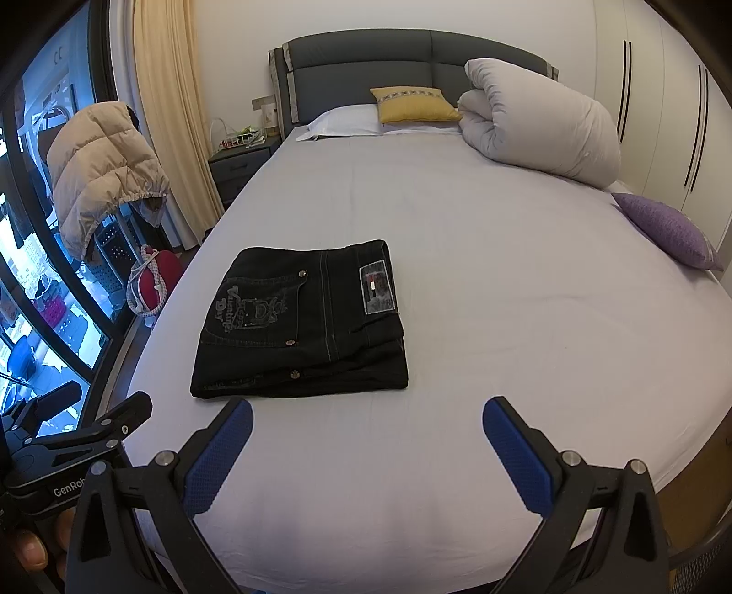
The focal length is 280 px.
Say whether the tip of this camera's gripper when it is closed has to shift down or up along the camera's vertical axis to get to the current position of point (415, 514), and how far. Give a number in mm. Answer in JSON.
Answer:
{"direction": "down", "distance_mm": 168}

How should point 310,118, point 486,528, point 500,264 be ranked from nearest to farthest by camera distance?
point 486,528 < point 500,264 < point 310,118

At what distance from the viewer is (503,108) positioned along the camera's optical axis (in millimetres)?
780

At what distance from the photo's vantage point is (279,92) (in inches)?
60.90

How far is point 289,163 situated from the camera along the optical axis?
3.415ft

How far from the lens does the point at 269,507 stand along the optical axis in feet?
0.785

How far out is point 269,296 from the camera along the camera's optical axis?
1.333 feet

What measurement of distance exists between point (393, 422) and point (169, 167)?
1915 millimetres

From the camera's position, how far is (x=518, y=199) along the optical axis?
2.321 feet

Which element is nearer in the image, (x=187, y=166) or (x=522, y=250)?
(x=522, y=250)

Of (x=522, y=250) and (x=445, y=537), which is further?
(x=522, y=250)

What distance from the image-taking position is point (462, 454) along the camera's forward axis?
27.0 centimetres

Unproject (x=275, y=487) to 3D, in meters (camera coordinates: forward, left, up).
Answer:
(0.255, 0.101, -0.191)

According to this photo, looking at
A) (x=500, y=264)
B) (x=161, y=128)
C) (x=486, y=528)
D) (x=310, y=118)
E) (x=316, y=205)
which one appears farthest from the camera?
(x=310, y=118)

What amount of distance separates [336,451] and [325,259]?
0.298 m

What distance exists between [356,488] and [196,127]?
2278 mm

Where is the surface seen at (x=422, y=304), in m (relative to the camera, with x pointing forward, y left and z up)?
(0.431, -0.086, 0.015)

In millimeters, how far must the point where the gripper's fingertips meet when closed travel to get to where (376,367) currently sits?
209

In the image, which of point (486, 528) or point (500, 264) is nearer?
point (486, 528)

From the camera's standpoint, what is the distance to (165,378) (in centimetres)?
35.5

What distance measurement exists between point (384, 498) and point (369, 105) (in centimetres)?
200.0

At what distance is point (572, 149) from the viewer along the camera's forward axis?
0.802 m

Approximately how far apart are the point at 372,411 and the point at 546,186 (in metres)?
1.027

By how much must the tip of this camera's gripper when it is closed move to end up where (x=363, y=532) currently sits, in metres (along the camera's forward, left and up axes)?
(0.091, 0.004, -0.183)

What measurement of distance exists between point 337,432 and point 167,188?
1334 millimetres

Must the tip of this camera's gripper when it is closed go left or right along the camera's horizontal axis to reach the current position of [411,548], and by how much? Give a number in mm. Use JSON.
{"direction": "right", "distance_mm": 43}

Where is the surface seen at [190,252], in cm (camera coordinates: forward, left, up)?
(173.9, 129.6, 45.7)
